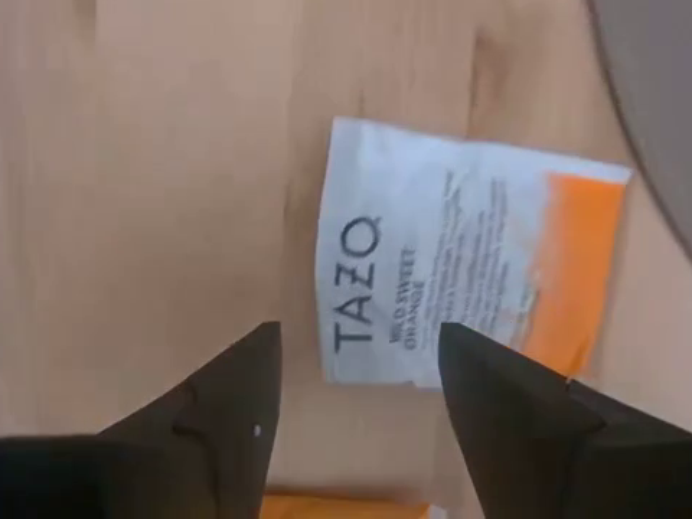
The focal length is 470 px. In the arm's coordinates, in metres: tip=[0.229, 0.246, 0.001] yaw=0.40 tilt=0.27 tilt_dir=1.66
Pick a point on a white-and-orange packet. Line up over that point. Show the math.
White-and-orange packet: at (470, 274)
Where the gripper would land: (358, 327)
Offset right in the picture: about 0.030 m
Offset up in the picture: about 0.014 m
Picture right, in the arm's axes = (cos(yaw), sin(yaw)) = (cos(0.40), sin(0.40)) = (0.921, 0.389)
Picture up, in the arm's axes = (-sin(yaw), cos(yaw)) = (-0.389, 0.921)
Move = offset right * picture right + offset up * picture up = 0.030 * (0.921, 0.389) + 0.014 * (-0.389, 0.921) = (0.022, 0.025) m
New position = tip + move = (0.229, 0.246) + (0.022, 0.025) = (0.251, 0.271) m
Length of the move = sqrt(0.022^2 + 0.025^2) = 0.033 m
Lined up to begin with (within 0.02 m)? 0.033 >= 0.02, so no
